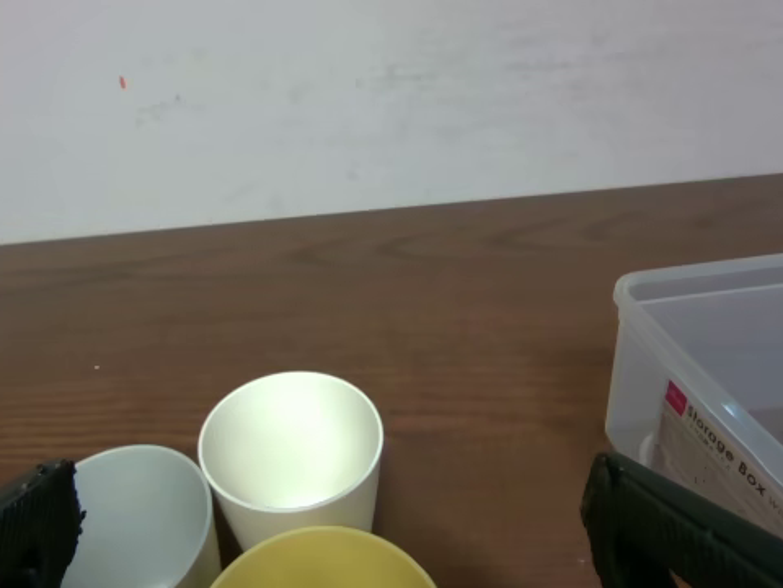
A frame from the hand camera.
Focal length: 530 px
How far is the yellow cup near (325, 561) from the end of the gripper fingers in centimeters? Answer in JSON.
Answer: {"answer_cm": 10.6}
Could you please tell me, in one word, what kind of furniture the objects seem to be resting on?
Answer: Table
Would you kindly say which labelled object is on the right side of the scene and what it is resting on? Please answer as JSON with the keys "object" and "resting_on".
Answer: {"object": "clear plastic storage box", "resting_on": "brown wooden surface"}
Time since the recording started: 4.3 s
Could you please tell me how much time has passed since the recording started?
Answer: 4.3 seconds have passed since the recording started.
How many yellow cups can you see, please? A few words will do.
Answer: One yellow cup
